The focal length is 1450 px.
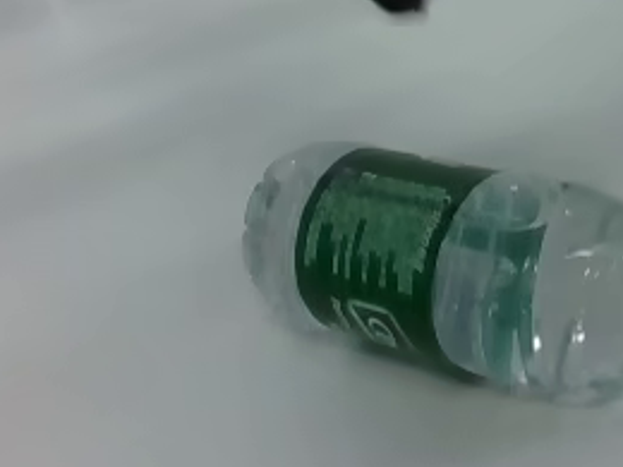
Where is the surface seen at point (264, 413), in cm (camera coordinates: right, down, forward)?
(-1.4, 5.4, 44.8)

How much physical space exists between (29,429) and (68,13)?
1.256 ft

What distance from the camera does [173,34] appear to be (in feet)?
2.438

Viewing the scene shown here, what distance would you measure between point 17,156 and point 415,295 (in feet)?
0.968

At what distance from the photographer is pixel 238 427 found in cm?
44.6

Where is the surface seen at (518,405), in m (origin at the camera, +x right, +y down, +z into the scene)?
(0.060, 0.050, 0.420)

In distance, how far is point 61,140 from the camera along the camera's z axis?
66.1 centimetres

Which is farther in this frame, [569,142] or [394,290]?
[569,142]

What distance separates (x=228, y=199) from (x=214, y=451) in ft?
0.508

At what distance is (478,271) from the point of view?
15.75 inches

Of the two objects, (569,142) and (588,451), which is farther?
(569,142)

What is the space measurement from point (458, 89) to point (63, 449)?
0.238m

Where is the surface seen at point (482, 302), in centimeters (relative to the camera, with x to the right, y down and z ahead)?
(4.7, 1.9, 39.9)

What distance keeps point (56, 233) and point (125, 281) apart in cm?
5.8

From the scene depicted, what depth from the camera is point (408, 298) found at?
0.413 m

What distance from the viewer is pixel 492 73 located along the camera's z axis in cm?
62.0

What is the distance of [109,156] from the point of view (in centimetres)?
63.4

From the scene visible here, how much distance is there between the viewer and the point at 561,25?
64.5 centimetres

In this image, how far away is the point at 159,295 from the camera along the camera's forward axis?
524mm

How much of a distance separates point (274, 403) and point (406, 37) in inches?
10.68
